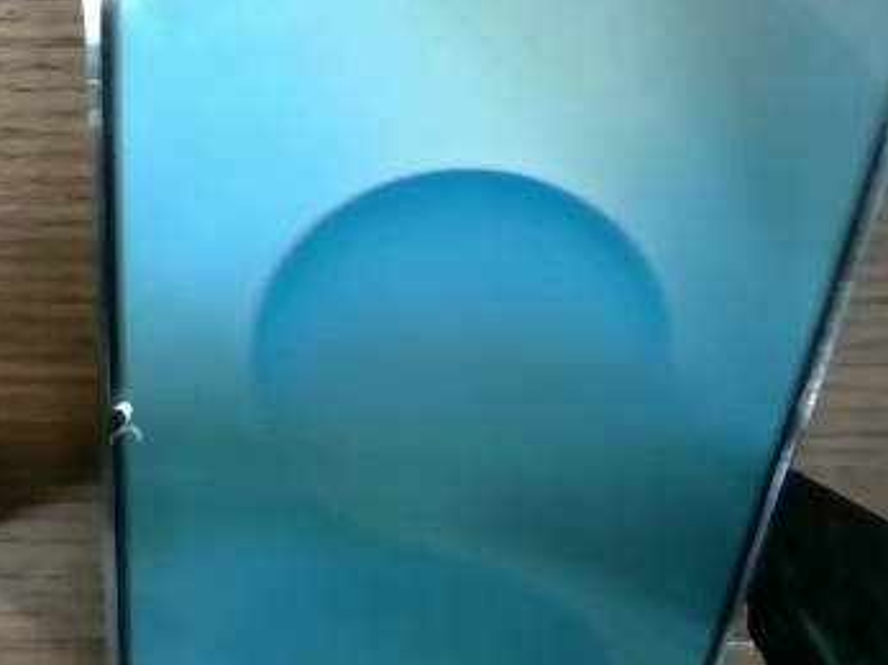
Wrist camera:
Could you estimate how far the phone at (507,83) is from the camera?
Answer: roughly 2.8 inches
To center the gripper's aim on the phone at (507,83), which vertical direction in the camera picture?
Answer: up
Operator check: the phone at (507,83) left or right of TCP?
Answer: right
